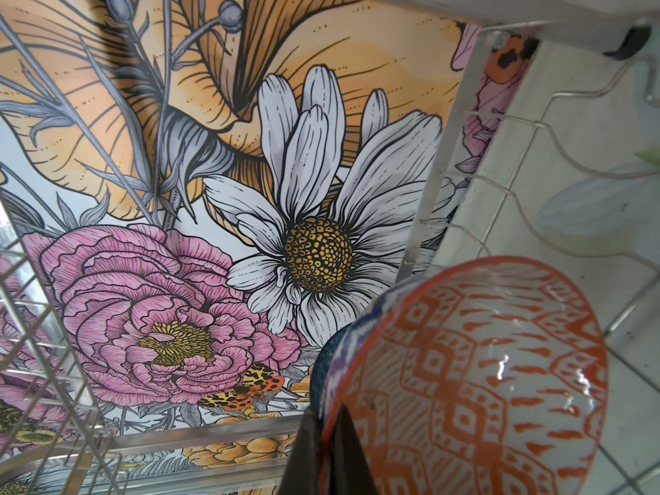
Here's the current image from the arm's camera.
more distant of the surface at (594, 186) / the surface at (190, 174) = surface at (190, 174)
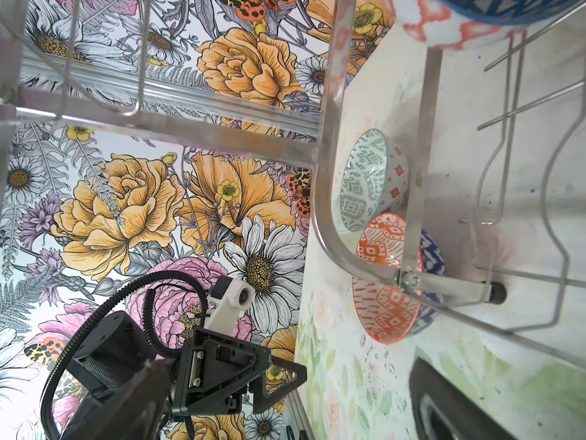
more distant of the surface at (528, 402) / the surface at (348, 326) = surface at (348, 326)
